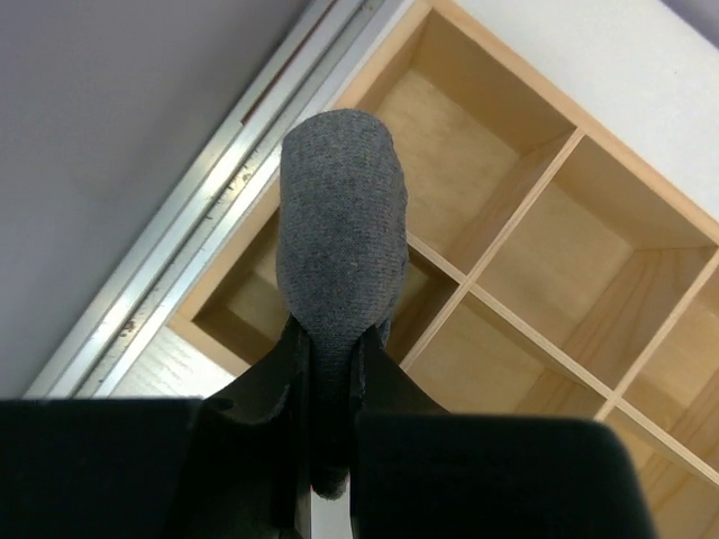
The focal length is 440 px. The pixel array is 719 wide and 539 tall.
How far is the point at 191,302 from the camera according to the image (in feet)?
0.519

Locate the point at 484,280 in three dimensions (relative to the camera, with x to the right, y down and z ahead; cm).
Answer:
(6.2, 0.4, 21.5)

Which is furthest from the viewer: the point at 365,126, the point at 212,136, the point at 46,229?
the point at 212,136

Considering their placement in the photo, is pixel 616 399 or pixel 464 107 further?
pixel 464 107

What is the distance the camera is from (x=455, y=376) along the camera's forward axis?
0.214 metres

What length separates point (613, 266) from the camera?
219 mm

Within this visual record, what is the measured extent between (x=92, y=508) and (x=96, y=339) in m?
0.229

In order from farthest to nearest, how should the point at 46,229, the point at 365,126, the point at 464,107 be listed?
the point at 464,107, the point at 46,229, the point at 365,126

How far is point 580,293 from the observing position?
0.218 meters

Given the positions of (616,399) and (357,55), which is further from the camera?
(357,55)

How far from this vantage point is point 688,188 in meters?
0.222

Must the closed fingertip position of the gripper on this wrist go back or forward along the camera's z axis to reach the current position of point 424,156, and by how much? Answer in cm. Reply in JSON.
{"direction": "forward", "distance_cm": 6.2}

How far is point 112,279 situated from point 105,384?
0.054 m

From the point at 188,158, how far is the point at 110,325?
0.095 metres

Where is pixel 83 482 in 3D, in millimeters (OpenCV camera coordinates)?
(-19, 15, 31)

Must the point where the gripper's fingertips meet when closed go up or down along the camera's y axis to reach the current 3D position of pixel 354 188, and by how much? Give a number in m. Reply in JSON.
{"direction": "up", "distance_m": 0.040}

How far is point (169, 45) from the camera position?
0.157 metres

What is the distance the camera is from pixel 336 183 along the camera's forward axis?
11.7 cm

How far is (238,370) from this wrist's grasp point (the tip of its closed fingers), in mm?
42

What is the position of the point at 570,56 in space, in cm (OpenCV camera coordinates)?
(10.5, -10.7, 21.6)

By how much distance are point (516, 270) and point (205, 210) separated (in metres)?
0.161

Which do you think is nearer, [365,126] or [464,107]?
[365,126]

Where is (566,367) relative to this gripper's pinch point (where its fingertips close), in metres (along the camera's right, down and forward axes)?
(0.087, 0.019, 0.020)

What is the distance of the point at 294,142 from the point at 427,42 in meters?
0.094

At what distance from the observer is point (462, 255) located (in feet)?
0.615

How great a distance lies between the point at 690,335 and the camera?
0.729 feet

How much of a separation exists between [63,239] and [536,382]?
0.223 meters
